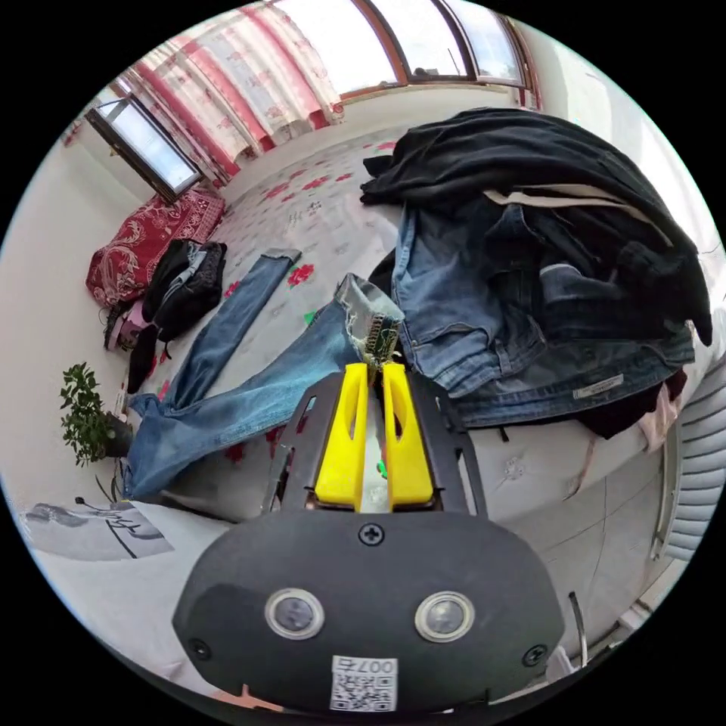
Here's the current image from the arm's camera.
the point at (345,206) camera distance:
29.7 inches
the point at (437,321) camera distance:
15.2 inches
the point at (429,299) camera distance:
15.4 inches
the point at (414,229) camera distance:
19.8 inches
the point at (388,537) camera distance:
1.7 inches
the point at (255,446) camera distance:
17.7 inches
